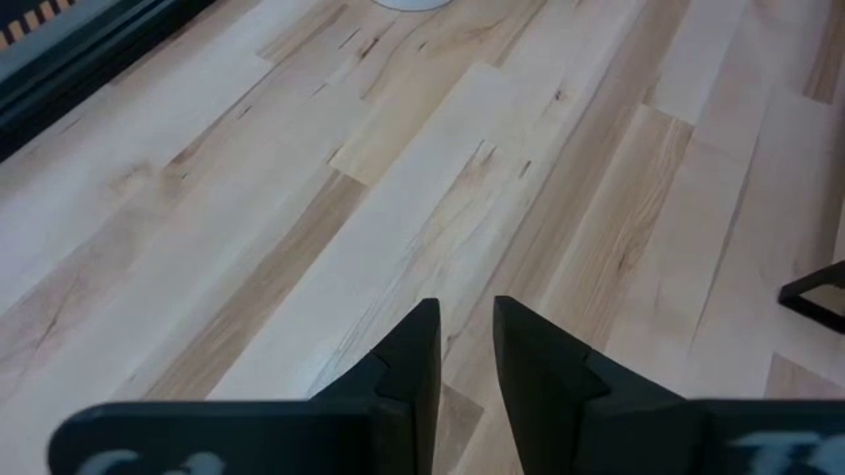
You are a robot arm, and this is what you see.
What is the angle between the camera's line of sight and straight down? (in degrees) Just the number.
27

